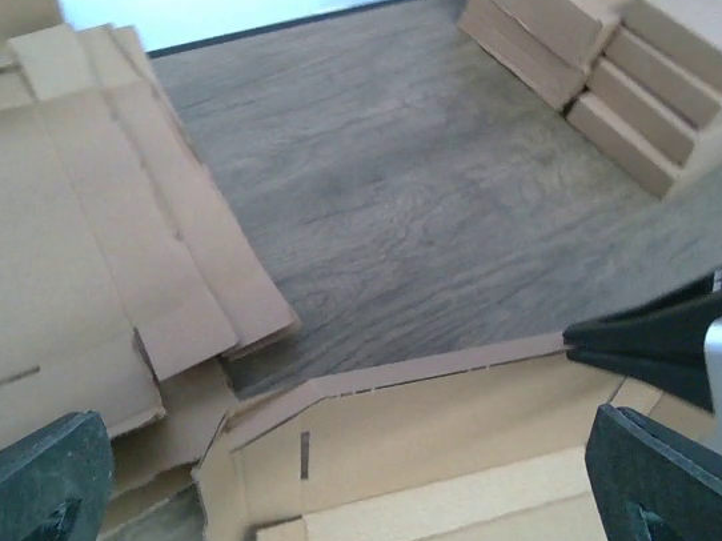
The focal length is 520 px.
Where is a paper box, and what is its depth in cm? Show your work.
Location: (496, 32)
Edge pixels: (506, 67), (529, 34)
Size in the image = sqrt((529 - 506)^2 + (67 - 34)^2) = 40 px
True size ≈ 4.4 cm
Distance from the camera = focal length * true size / size in the image = 520 * 4.4 / 40 = 57.2 cm
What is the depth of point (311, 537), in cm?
30.5
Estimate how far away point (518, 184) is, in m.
0.515
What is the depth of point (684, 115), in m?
0.503
